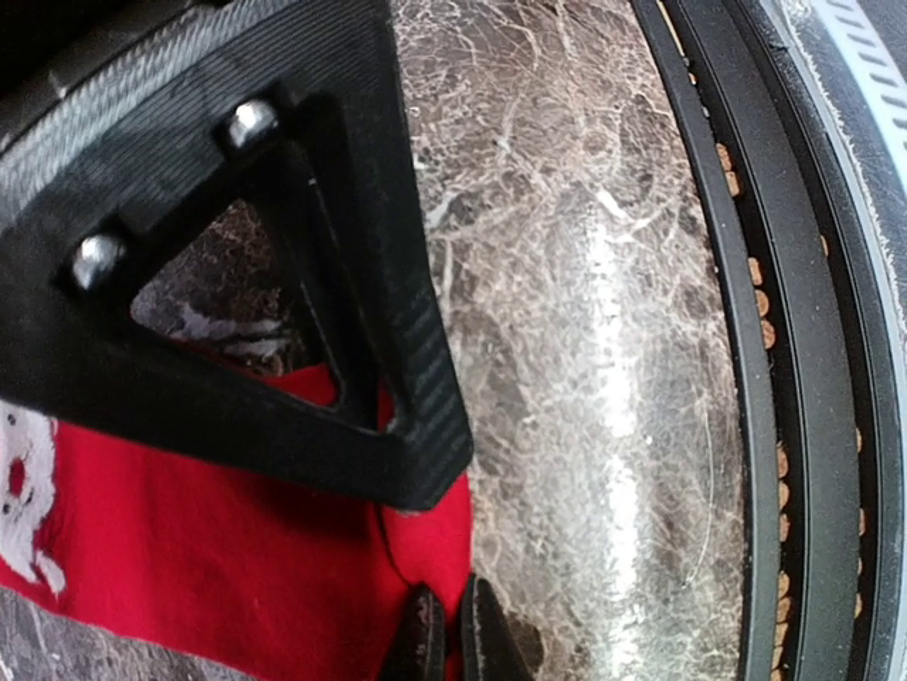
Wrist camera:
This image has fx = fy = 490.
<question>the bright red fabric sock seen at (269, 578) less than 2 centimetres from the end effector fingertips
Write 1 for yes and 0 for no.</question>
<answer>0</answer>
